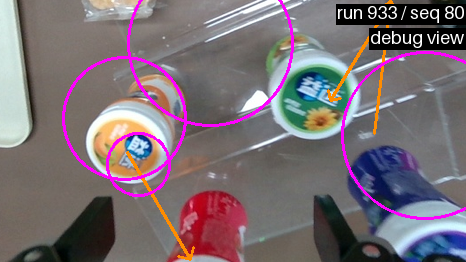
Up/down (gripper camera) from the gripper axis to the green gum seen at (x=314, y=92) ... Up
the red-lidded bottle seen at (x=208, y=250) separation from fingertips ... 63 millimeters
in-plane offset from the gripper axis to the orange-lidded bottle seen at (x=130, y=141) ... Left by 60 millimeters, up by 6 millimeters
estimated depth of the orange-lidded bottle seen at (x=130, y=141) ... 220 millimeters
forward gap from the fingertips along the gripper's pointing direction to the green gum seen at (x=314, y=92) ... 59 millimeters
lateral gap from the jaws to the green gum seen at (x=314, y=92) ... Right by 56 millimeters
